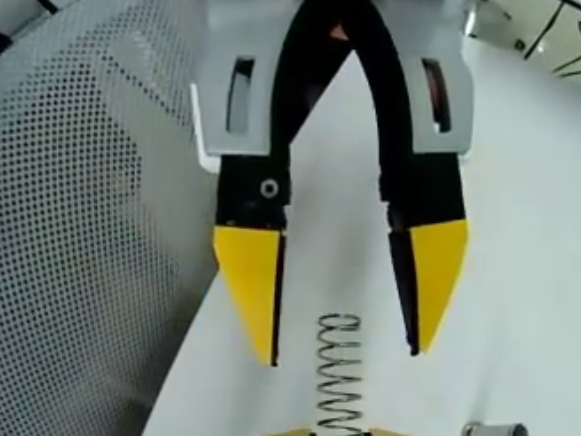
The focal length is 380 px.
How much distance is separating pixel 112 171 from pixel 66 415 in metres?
0.15

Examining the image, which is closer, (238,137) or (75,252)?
(238,137)

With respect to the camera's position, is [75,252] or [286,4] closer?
[286,4]

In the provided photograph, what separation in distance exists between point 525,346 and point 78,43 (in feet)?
1.09

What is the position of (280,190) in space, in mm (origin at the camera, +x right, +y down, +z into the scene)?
(-3, -9, 118)

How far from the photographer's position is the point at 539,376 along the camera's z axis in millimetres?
198

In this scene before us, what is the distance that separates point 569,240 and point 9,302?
394 mm

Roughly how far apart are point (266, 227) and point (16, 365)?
6.47 inches

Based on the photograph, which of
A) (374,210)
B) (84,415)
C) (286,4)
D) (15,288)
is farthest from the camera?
(374,210)

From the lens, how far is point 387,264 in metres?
0.25

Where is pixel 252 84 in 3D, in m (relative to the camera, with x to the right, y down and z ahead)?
(-0.012, -0.042, 0.113)

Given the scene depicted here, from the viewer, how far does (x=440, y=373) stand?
8.10 inches

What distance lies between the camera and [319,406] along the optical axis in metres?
0.19

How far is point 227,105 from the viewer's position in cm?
11.4

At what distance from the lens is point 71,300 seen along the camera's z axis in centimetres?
18.8

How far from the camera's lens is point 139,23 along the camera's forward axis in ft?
0.61

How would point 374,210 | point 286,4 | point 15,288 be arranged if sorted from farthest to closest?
point 374,210
point 15,288
point 286,4

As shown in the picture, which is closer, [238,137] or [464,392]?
[238,137]

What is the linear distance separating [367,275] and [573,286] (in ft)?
0.56

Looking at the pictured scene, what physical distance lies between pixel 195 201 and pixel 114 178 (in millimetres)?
67

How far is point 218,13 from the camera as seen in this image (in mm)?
110

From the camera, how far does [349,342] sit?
0.711ft

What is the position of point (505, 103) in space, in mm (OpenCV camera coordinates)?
(221, -129, 338)
